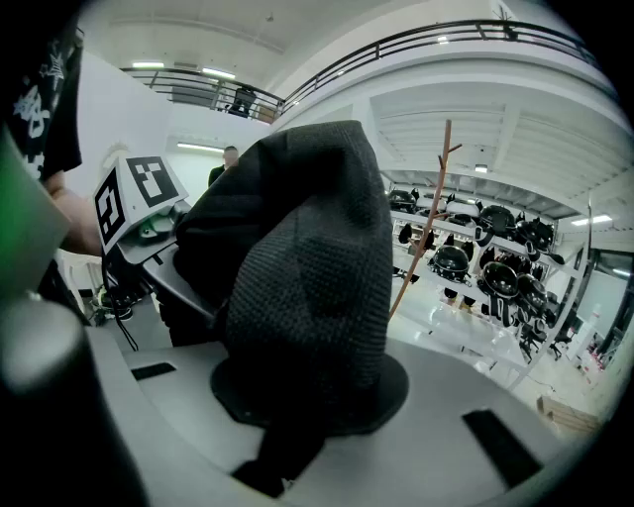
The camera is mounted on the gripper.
1. What distance separates the pole @ (428,227) from the camera?
In camera coordinates, the pole @ (428,227) has a depth of 76 cm.
2. For this photo, is the spot at pixel (420,182) or the spot at pixel (222,135) closer to the camera?
Of the spot at pixel (420,182) and the spot at pixel (222,135), the lower depth value goes to the spot at pixel (420,182).
3. The spot at pixel (402,297) is less than 400 cm from camera, true? Answer yes or no.
yes
